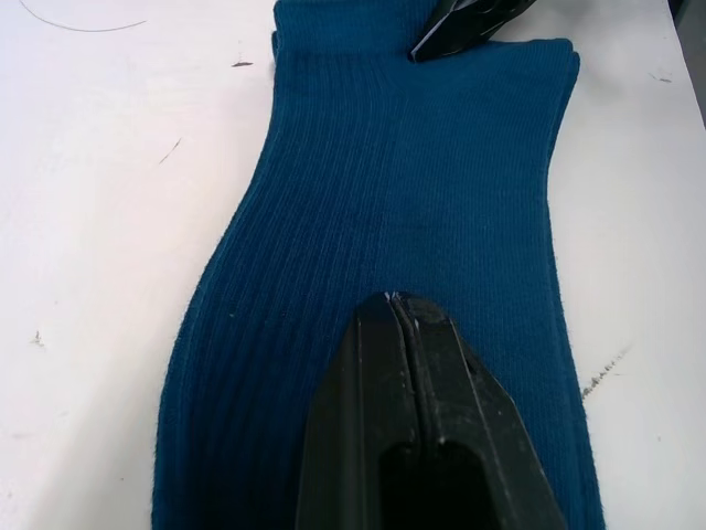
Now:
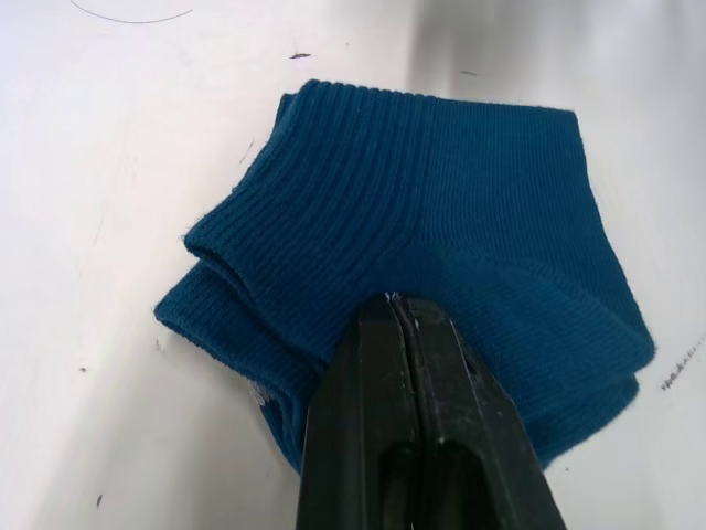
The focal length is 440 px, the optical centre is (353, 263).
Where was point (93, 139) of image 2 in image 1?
[23, 137]
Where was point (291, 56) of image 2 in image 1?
[234, 65]
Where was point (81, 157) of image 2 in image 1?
[7, 153]
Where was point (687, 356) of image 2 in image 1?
[605, 370]
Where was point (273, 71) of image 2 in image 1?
[213, 77]
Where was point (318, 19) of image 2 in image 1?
[267, 31]
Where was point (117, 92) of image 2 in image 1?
[57, 93]
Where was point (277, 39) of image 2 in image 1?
[223, 48]
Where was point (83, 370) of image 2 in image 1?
out of view
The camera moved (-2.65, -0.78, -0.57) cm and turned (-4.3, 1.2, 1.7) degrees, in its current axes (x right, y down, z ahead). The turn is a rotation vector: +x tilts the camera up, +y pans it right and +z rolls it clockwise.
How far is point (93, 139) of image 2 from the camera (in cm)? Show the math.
In image 1: (23, 137)
Lens distortion: small
With the camera's turn undone = (23, 137) rotated by (4.3, -1.2, -1.7) degrees = (-4, 109)
Shift in x = -4 - 93 = -97 px
Pixels from centre = -4 - 353 = -357 px
Depth = (focal length * move right - pixels from centre * move ahead) / shift = (440 * (-2.65) - (-357) * (-0.57)) / (-97) = (-1166 - 203.49) / (-97) = -1369.49 / (-97) = 14.1 cm
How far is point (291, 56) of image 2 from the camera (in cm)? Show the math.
In image 1: (234, 65)
Lens distortion: small
With the camera's turn undone = (234, 65) rotated by (4.3, -1.2, -1.7) degrees = (213, 26)
Shift in x = 213 - 291 = -78 px
Pixels from centre = 213 - 353 = -140 px
Depth = (focal length * move right - pixels from centre * move ahead) / shift = (440 * (-2.65) - (-140) * (-0.57)) / (-78) = (-1166 - 79.8) / (-78) = -1245.8 / (-78) = 16.0 cm
